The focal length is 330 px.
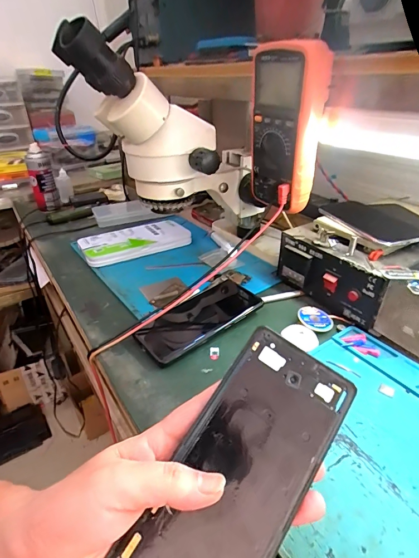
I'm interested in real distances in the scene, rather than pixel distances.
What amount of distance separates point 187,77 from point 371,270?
0.436 metres

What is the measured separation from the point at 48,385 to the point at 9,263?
0.456m

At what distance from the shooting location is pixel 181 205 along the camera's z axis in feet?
1.640

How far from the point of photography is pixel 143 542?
184mm

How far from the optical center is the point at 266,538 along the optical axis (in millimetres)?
184

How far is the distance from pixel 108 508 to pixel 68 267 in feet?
1.628

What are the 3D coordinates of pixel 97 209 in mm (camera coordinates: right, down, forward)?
(-264, -165, 792)

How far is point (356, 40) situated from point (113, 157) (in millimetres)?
976

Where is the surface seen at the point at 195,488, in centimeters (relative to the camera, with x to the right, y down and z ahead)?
(-0.8, 11.2, 17.8)

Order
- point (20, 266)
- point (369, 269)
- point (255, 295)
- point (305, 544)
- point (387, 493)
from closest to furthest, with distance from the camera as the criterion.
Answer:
point (305, 544)
point (387, 493)
point (369, 269)
point (255, 295)
point (20, 266)

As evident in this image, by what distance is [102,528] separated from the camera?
16.8 cm

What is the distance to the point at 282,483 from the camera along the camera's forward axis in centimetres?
19.3

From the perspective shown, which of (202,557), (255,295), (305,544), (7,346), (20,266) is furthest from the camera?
(7,346)

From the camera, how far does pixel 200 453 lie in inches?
7.83

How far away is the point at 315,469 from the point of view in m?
0.197

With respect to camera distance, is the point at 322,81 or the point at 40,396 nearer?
the point at 322,81

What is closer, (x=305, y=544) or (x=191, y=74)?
(x=305, y=544)

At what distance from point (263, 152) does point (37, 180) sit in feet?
1.966

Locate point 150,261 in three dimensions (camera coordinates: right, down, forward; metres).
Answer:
(-0.106, -0.032, 0.602)

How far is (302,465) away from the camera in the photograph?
196 millimetres

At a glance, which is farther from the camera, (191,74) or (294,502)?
(191,74)

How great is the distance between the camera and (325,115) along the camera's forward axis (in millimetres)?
376

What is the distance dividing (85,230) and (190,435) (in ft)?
1.993
